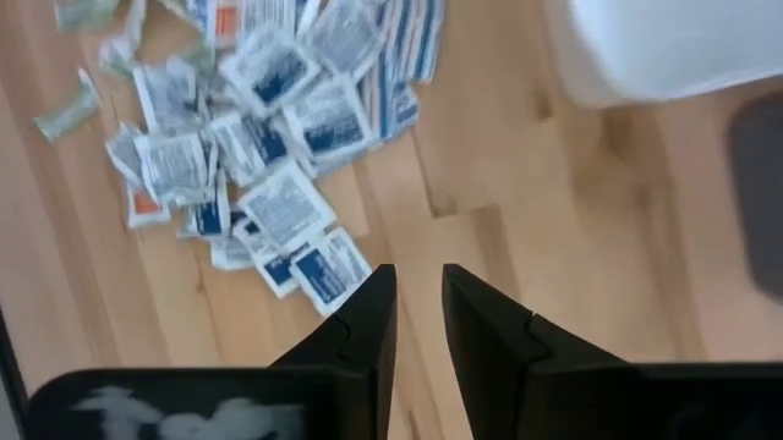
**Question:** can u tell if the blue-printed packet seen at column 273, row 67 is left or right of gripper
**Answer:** left

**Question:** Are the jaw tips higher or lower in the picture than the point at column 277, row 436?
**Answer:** higher

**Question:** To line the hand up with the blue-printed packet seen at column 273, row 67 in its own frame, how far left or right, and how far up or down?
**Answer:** left by 0.085 m; up by 0.057 m

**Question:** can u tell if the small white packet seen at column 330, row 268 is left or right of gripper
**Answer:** left

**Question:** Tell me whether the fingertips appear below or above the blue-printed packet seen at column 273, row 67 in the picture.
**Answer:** below

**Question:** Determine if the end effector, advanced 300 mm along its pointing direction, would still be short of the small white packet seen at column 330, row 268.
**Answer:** no

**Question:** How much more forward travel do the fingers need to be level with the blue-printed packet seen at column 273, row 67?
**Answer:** 0.178 m

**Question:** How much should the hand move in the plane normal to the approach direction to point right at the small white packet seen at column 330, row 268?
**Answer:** left by 0.052 m; down by 0.072 m

